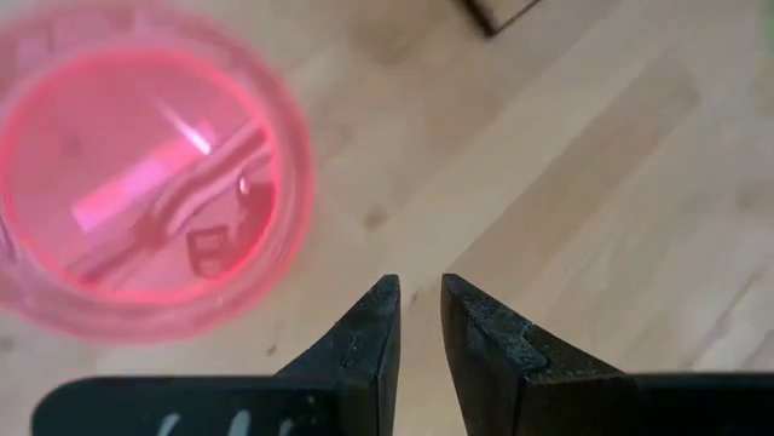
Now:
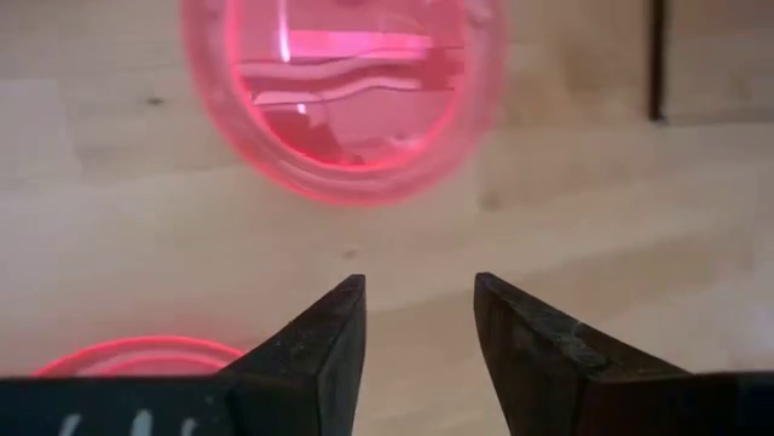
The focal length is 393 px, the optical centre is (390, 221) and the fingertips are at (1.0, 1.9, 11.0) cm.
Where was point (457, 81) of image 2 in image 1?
[267, 150]
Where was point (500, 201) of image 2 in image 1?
[383, 212]
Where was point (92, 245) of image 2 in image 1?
out of view
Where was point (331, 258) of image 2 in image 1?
[259, 361]
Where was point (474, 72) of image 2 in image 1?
[274, 131]
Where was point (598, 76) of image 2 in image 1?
[404, 34]
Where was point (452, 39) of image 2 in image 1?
[236, 117]
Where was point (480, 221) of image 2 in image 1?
[374, 239]
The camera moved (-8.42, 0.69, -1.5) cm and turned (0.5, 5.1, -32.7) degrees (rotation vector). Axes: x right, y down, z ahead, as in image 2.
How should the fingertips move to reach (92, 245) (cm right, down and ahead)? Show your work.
Match in image 1: out of view, so can't triangulate
Depth by eye ~ 18.1 cm
Right of the camera ~ -13.9 cm
Down from the camera ~ 1.1 cm
From the fingertips = (right, down, depth) - fingertips = (-13.9, 1.1, 18.1) - (1.0, 1.9, 11.0) = (-14.9, -0.8, 7.1) cm
Would the fingertips close on that exact spot? no
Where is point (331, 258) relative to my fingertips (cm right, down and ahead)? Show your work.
Match in image 1: (259, 361)
Lens distortion: small
Corrected for the turn = (259, 361) rotated by (-0.5, -5.1, 32.7) degrees = (161, 263)
Parallax in x = 161 - 331 = -170 px
Pixels from centre = 161 - 390 = -229 px
Depth = (focal length * move right - pixels from centre * move ahead) / parallax = (393 * (-8.42) - (-229) * (-1.5)) / (-170) = (-3309.06 - 343.5) / (-170) = -3652.56 / (-170) = 21.5 cm
Right of the camera = (x - centre x) * depth / focal length = (331 - 390) * 21.5 / 393 = -3.2 cm
Down from the camera = (y - centre y) * depth / focal length = (258 - 221) * 21.5 / 393 = 2.0 cm
From the fingertips = (right, down, depth) - fingertips = (-3.2, 2.0, 21.5) - (1.0, 1.9, 11.0) = (-4.2, 0.1, 10.5) cm
Would the fingertips close on that exact spot? no
